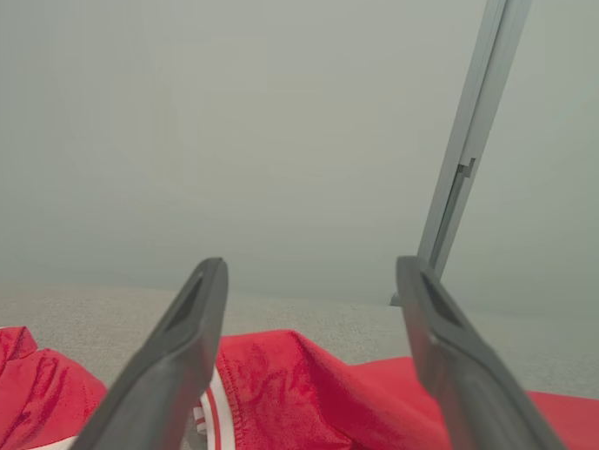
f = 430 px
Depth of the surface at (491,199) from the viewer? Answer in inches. Roughly 29.2 in.
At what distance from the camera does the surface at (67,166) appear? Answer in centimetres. That's 64.6 cm.
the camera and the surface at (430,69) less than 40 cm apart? nope
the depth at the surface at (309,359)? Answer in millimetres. Approximately 270 mm.
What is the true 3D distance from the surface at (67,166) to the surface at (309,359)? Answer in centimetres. Straight line: 54.2 cm.
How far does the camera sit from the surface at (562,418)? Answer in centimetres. Maybe 33.4 cm.
